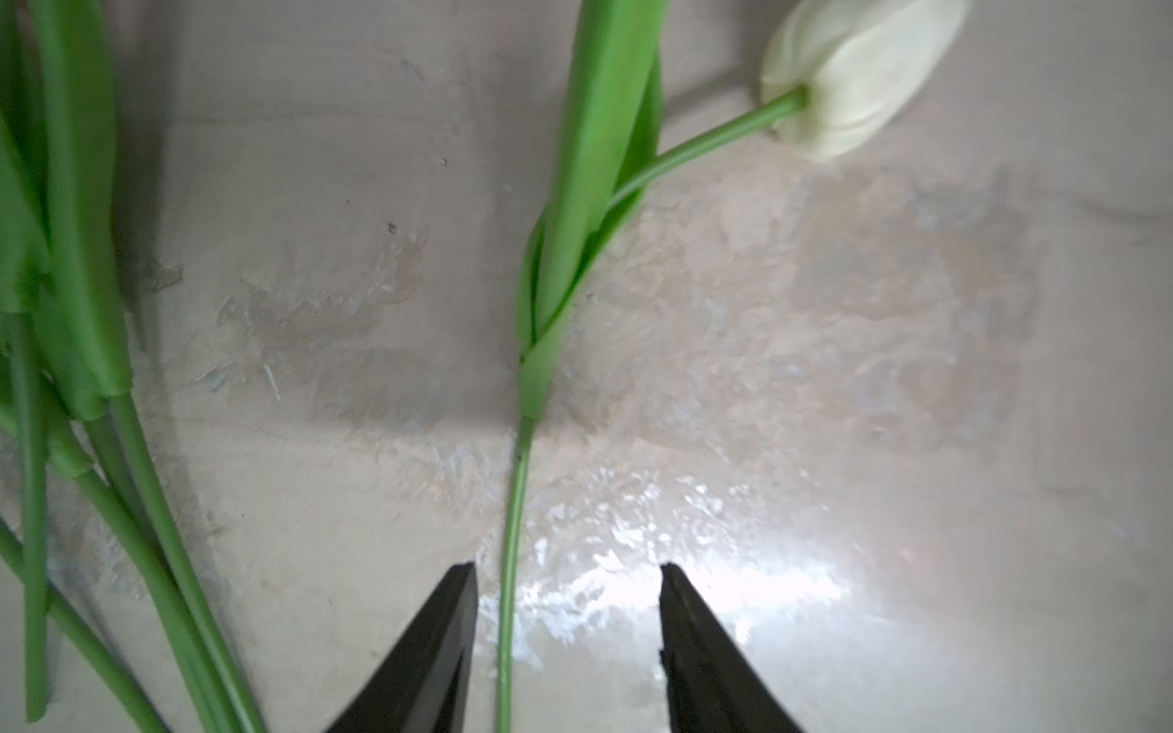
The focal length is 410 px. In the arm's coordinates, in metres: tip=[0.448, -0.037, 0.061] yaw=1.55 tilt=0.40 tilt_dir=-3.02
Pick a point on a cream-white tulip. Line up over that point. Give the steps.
Cream-white tulip: pixel (857, 69)
Where the gripper would land: (567, 506)
Offset right in the picture ≈ 0.068 m
Offset up in the picture ≈ 0.110 m
Picture right, in the arm's axes = (cos(yaw), sin(yaw)) = (cos(1.55), sin(1.55)) = (0.021, 1.000)
Picture up, in the arm's axes = (-sin(yaw), cos(yaw)) = (-1.000, 0.021)
Move = offset right × picture right + offset up × picture up = 0.068 × (0.021, 1.000) + 0.110 × (-1.000, 0.021) = (-0.109, 0.070) m
New position = tip + move = (0.448, -0.037) + (-0.109, 0.070) = (0.339, 0.033) m
Distance to move = √((-0.109)² + 0.070²) = 0.130 m
Lined up before moving (within 0.02 m)? 0.130 ≥ 0.02, so no
